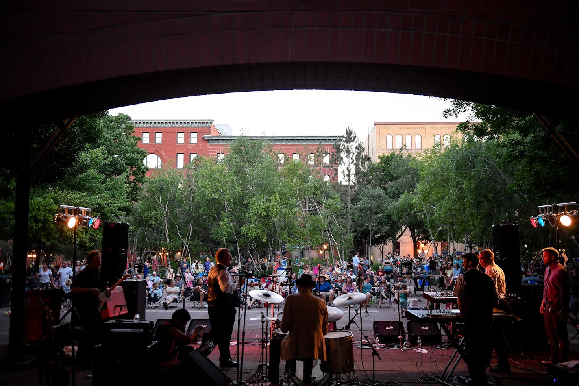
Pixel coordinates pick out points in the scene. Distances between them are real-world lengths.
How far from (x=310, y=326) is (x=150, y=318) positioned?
11.3 metres

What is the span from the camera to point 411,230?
5206 centimetres

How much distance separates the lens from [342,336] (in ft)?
20.7

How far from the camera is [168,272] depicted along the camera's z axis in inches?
962

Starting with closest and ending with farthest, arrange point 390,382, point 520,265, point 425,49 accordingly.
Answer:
point 425,49, point 390,382, point 520,265

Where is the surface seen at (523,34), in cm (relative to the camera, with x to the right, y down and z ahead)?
(198, -134, 407)

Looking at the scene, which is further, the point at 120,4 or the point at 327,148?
the point at 327,148

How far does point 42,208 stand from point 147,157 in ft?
138

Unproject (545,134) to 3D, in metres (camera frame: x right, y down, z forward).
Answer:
(6.86, -1.57, 12.84)

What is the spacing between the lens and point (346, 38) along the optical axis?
414 cm

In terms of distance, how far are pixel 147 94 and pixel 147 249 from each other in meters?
38.2

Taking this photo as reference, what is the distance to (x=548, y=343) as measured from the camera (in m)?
9.77

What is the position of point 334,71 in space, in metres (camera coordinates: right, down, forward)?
(0.42, -1.13, 4.47)

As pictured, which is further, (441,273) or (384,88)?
(441,273)

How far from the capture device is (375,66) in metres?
4.23

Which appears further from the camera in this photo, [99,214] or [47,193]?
[99,214]

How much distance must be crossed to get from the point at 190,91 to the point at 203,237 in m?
34.9

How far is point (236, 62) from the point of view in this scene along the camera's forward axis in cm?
410

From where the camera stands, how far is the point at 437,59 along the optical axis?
4.06 meters

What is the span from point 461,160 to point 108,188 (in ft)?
66.6

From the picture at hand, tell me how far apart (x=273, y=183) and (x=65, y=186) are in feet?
45.7

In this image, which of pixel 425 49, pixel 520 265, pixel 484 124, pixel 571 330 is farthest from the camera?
pixel 484 124

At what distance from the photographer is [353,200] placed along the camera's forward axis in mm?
49500
